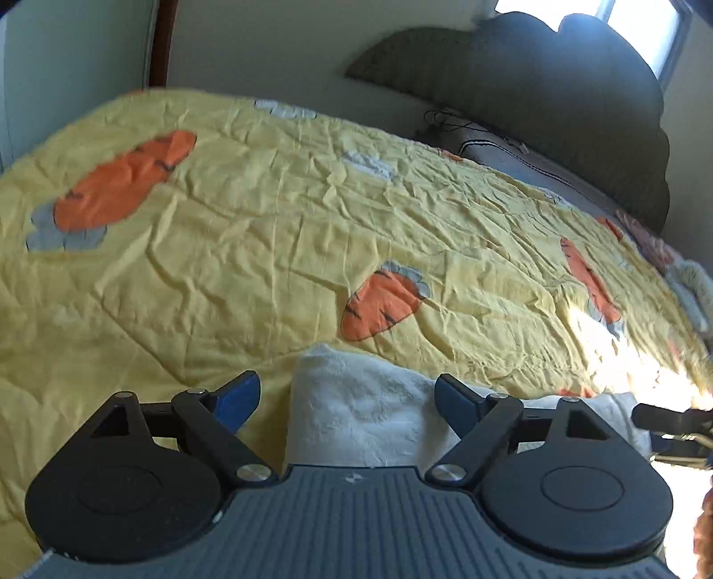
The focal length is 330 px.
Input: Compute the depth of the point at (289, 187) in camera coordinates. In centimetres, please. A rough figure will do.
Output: 31
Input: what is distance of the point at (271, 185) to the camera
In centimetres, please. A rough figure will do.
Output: 30
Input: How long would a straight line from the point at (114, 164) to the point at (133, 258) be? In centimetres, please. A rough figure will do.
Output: 15
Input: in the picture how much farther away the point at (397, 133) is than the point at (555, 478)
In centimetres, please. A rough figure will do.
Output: 112
